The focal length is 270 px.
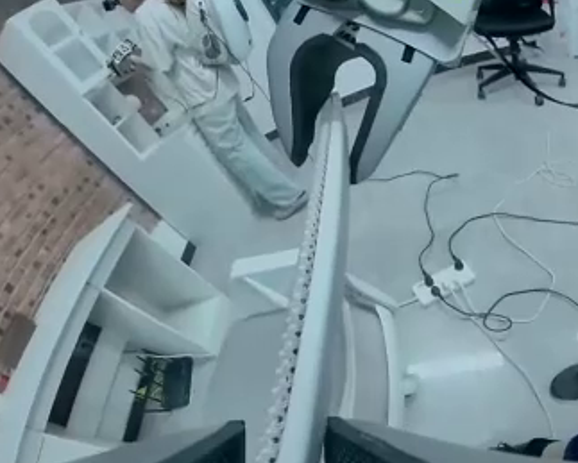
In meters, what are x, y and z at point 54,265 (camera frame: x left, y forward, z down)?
(1.168, 1.089, 0.115)

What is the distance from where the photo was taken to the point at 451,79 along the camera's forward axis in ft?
6.262

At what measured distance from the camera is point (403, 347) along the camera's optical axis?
803 mm

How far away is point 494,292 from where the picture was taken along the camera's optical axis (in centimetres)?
77.3

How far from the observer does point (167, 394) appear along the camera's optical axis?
1110mm

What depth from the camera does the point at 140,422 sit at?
42.38 inches

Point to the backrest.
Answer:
(303, 322)

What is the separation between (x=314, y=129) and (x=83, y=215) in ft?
5.311

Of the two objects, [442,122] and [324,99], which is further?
[442,122]

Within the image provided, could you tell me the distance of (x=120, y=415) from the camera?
1008 mm

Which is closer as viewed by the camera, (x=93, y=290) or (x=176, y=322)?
(x=93, y=290)

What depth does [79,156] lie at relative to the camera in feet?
4.610

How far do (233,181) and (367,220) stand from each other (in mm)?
825

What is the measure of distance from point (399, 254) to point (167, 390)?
1280 mm

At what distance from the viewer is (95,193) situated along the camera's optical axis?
143.7 centimetres

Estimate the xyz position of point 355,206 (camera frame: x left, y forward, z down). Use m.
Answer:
(-0.342, 1.409, -0.135)

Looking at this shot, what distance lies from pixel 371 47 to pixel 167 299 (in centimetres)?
152.0

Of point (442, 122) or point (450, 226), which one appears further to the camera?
point (442, 122)
